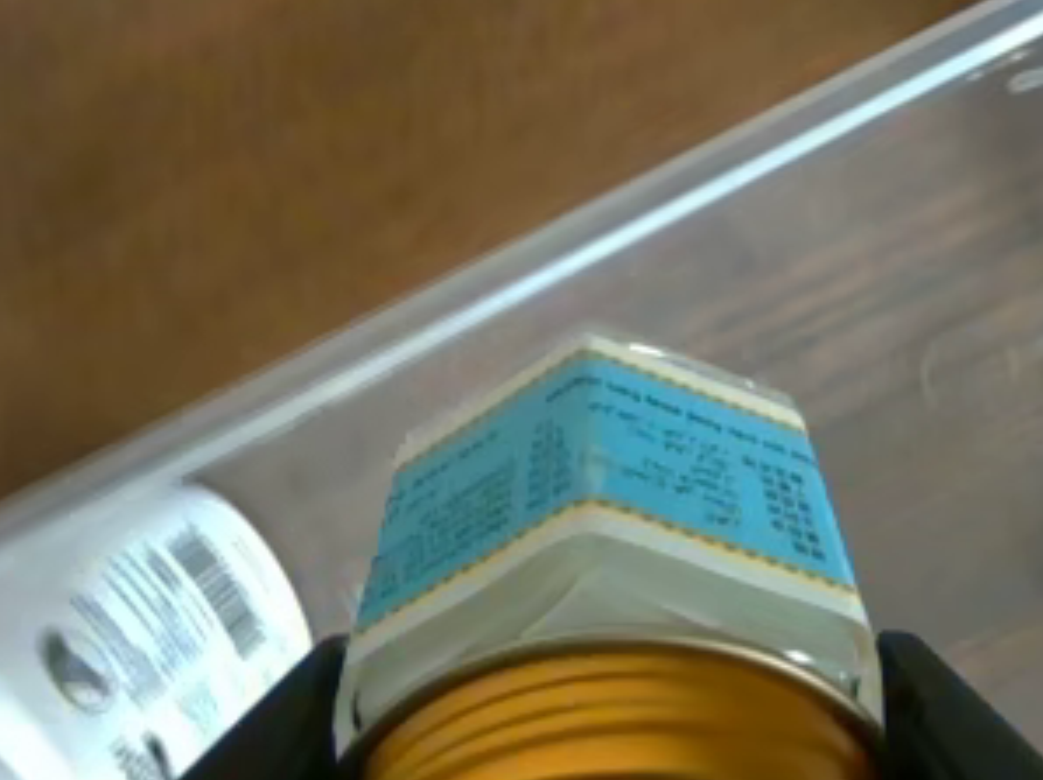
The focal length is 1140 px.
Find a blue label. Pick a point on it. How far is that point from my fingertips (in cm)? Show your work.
Where the fingertips would meet: at (621, 695), depth ≈ 9.5 cm
Blue label: at (603, 435), depth ≈ 9.3 cm
Forward = object depth − fingertip depth = 9.3 − 9.5 = -0.2 cm
Right of the fingertips ≈ -0.1 cm
Down from the fingertips ≈ -2.2 cm
Total distance = √(forward² + right² + down²) = √((-0.2)² + (-0.1)² + (-2.2)²) = 2.2 cm
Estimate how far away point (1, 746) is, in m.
0.151
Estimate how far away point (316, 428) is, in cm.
24.9
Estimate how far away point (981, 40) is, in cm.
23.9
